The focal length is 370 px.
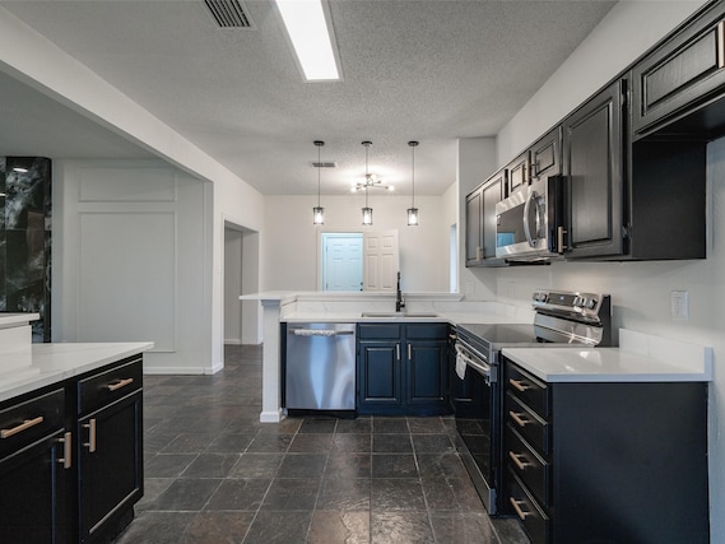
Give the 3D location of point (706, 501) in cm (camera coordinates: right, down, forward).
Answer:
(131, 87, 138)

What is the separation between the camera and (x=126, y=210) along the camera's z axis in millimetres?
4766

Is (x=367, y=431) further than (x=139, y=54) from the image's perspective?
Yes

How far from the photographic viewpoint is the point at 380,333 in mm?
3301

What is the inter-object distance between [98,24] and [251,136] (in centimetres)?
186

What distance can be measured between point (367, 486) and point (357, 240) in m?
5.17

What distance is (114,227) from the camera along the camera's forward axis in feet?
15.6

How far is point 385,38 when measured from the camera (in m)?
2.30

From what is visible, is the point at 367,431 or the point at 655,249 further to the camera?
the point at 367,431

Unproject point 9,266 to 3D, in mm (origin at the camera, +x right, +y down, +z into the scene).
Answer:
(-4175, -61, 4561)

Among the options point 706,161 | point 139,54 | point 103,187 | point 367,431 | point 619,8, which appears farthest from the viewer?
point 103,187

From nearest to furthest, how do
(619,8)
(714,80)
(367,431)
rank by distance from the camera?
(714,80)
(619,8)
(367,431)

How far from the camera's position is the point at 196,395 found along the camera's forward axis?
157 inches

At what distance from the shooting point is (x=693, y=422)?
4.60 ft

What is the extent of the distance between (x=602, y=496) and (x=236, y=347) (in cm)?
602

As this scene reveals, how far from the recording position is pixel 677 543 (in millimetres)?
1377

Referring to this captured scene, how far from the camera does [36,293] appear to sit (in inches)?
182

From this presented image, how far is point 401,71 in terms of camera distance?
2674 millimetres

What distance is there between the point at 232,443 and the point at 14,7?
299 centimetres

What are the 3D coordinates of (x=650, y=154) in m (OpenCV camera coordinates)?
(1.11, -0.45, 1.41)

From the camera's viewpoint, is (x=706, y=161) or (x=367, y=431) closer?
(x=706, y=161)

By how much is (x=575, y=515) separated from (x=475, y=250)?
233cm

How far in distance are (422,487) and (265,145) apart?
3.76m
